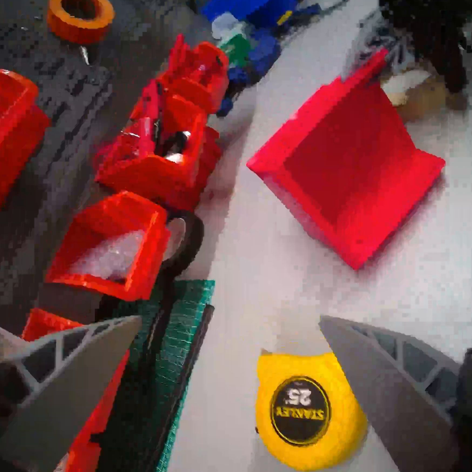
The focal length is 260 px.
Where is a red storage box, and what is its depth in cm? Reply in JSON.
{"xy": [345, 165], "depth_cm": 20.6}
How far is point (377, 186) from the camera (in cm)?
22.3
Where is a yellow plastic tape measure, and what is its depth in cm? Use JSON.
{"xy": [309, 414], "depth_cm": 15.8}
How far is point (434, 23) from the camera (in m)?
0.151
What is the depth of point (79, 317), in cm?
35.4
